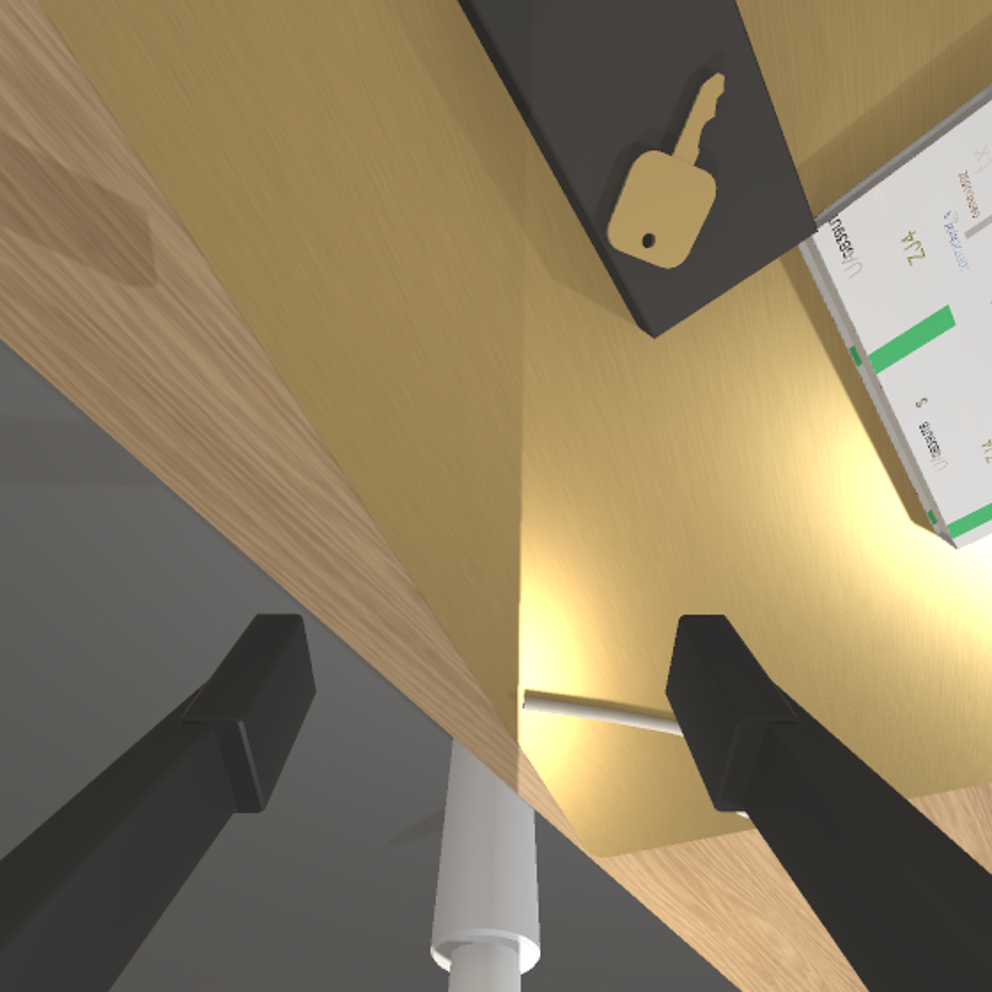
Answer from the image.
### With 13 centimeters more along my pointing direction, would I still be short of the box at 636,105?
No

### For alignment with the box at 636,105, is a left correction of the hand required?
No

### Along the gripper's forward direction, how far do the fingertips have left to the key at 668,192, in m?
0.072 meters

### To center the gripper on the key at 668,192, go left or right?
Right

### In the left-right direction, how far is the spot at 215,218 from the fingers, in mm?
Left: 93 millimeters

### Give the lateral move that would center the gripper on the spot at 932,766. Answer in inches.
Right: 10.6 inches

